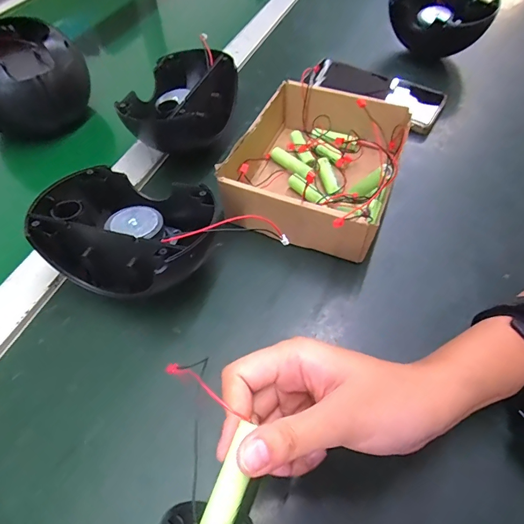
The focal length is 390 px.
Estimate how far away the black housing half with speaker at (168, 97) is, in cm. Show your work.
Edge pixels: (114, 103), (234, 103)
Real span: about 12.7 cm
Apparent span = 234 - 114 = 120 px
Depth = focal length * real span / apparent span = 390 * 12.7 / 120 = 41.3 cm
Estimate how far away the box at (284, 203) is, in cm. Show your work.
Edge pixels: (215, 164), (383, 213)
Real span: about 16.7 cm
Apparent span = sqrt((383 - 215)^2 + (213 - 164)^2) = 175 px
Depth = focal length * real span / apparent span = 390 * 16.7 / 175 = 37.2 cm
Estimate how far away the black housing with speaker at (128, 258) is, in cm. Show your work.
Edge pixels: (24, 220), (216, 219)
Real span: about 15.5 cm
Apparent span = sqrt((216 - 24)^2 + (220 - 219)^2) = 192 px
Depth = focal length * real span / apparent span = 390 * 15.5 / 192 = 31.5 cm
